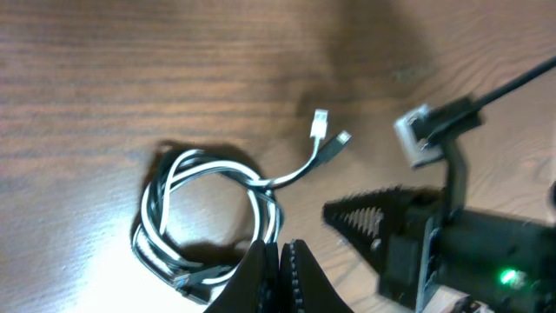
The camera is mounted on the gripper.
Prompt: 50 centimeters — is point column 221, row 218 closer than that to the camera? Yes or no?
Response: Yes.

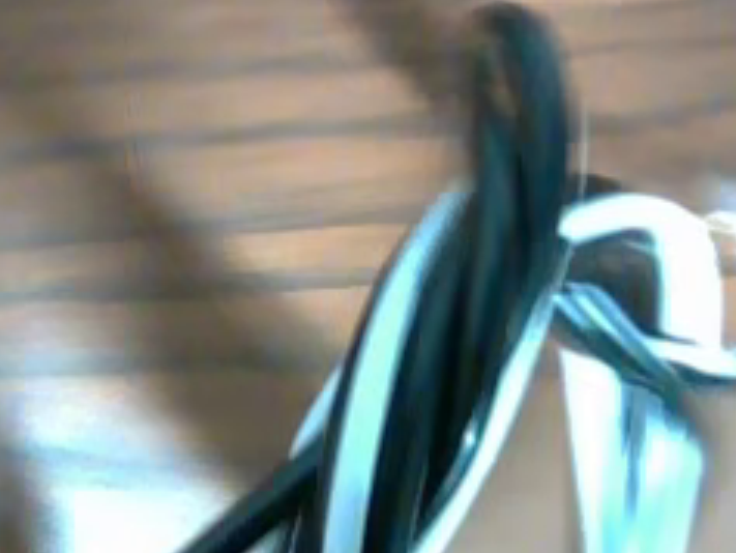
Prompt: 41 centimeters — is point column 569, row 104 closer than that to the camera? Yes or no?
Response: Yes.

